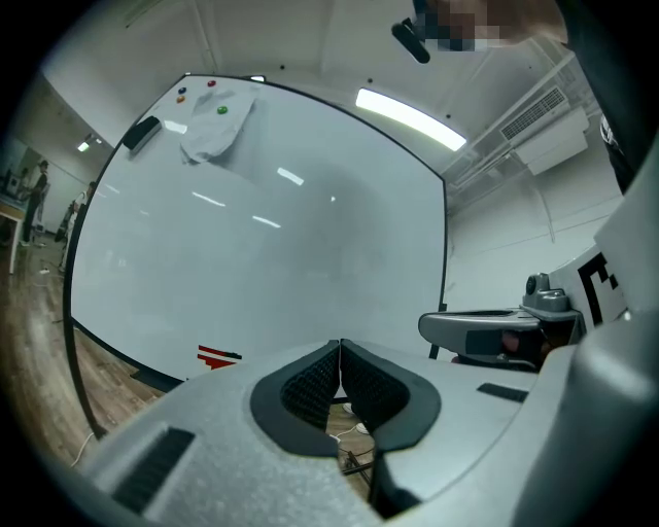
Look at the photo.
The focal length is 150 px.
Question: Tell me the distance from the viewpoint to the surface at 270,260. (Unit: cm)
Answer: 31.4 centimeters

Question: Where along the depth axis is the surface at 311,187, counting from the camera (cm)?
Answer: 36.0 centimeters

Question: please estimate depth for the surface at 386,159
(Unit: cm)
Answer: 47.3 centimeters

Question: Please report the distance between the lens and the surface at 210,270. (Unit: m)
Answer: 0.265 meters

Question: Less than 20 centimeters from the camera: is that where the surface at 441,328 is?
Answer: yes

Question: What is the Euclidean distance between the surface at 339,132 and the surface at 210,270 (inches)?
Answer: 20.5 inches

